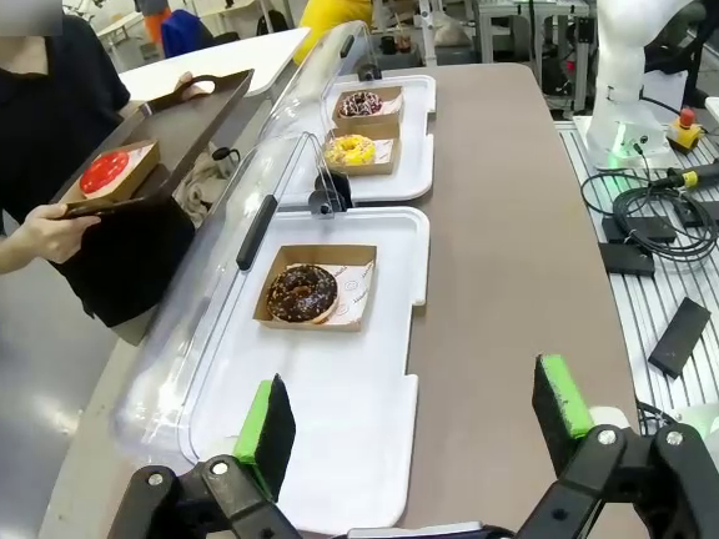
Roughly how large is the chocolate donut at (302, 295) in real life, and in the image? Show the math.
Physical span ~ 9.1 cm
Opposite edges: (267, 293), (336, 293)
Apparent span = 336 - 267 = 69 px
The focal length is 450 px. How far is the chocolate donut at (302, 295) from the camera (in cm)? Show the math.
Distance from the camera = focal length * physical span / apparent span = 450 * 9.1 / 69 = 59.3 cm
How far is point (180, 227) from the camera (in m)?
0.868
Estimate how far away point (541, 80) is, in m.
2.279
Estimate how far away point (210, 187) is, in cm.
172.8
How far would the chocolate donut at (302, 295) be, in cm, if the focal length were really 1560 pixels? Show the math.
Distance from the camera = focal length * physical span / apparent span = 1560 * 9.1 / 69 = 205.7 cm
